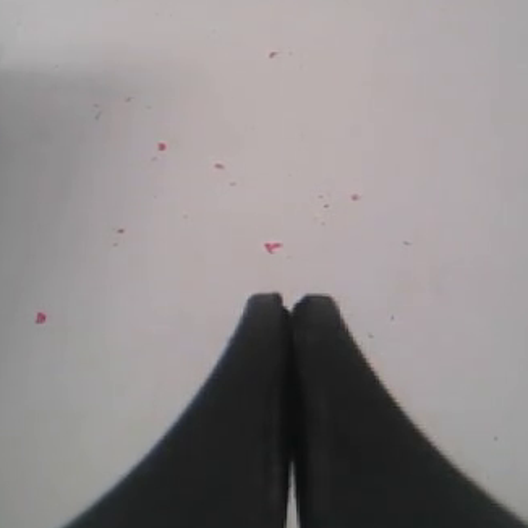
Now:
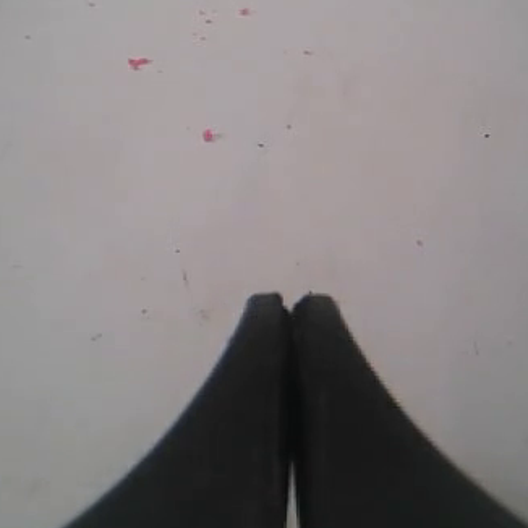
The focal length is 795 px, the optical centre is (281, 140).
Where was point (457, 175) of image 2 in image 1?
[524, 375]
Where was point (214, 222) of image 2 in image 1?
hidden
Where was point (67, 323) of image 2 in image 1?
hidden
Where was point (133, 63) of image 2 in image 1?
[268, 248]
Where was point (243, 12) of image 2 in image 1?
[353, 197]
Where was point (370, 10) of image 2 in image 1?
[456, 200]
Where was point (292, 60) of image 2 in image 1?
[393, 250]
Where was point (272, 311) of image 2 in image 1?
on the gripper
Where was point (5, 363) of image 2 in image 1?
hidden
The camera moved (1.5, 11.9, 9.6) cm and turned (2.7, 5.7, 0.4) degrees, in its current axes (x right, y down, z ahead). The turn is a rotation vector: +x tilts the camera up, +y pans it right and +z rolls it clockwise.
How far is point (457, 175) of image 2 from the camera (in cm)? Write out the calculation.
Same point in image 1: (524, 375)
Lens distortion: small
Without the rotation = (524, 375) rotated by (-2.7, -5.7, -0.4) degrees = (444, 408)
Shift in y = 408 - 175 = 233 px
Pixels from centre = 408 - 140 = 268 px
Depth = (focal length × move down - pixels from centre × move ahead) / shift = (795 × 11.9 - 268 × 9.6) / 233 = (9460.5 - 2572.8) / 233 = 6887.7 / 233 = 29.6 cm
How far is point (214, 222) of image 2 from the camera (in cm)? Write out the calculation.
Same point in image 1: hidden, so can't triangulate
Depth by eye ≈ 29.0 cm
